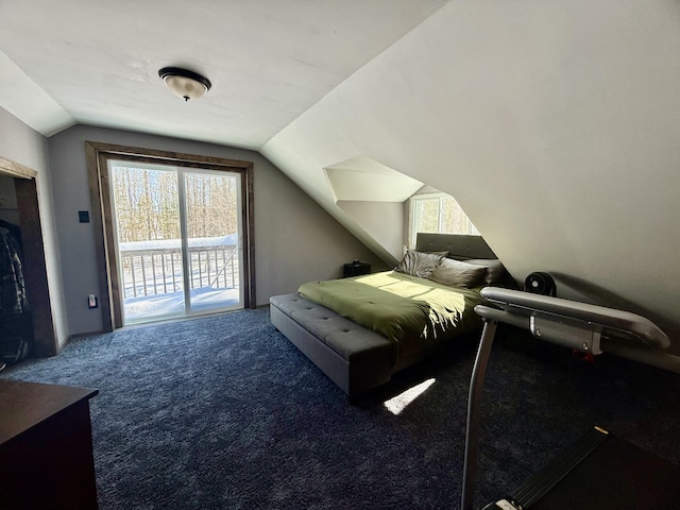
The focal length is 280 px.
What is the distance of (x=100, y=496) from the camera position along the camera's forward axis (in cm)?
136

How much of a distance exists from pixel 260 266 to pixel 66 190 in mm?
2270

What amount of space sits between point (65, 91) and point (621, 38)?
11.1 feet

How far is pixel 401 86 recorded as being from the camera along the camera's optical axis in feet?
5.81

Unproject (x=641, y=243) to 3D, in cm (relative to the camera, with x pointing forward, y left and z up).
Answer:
(174, -185, 7)

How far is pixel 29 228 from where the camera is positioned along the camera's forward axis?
2.53 m

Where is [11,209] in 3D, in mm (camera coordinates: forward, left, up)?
(2611, 3037, 417)

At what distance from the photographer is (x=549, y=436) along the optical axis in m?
1.79

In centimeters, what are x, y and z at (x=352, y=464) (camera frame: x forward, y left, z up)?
(156, -7, -116)

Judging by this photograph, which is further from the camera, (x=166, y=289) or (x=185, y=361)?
(x=166, y=289)

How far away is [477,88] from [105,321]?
4.19m

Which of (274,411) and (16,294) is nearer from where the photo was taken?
(274,411)

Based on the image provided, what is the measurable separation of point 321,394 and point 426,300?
1.32 meters

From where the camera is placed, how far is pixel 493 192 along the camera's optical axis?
215 centimetres

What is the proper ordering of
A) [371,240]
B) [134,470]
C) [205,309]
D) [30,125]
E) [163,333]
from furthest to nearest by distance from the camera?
[371,240] → [205,309] → [163,333] → [30,125] → [134,470]

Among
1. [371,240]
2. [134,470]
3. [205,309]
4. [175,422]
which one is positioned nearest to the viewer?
[134,470]

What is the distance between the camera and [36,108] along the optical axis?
2.32m

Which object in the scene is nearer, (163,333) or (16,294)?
(16,294)

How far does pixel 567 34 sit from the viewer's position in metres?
1.12

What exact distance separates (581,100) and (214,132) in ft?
10.6

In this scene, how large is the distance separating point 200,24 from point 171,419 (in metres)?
2.35

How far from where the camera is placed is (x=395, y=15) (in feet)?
4.37

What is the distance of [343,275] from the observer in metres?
5.07
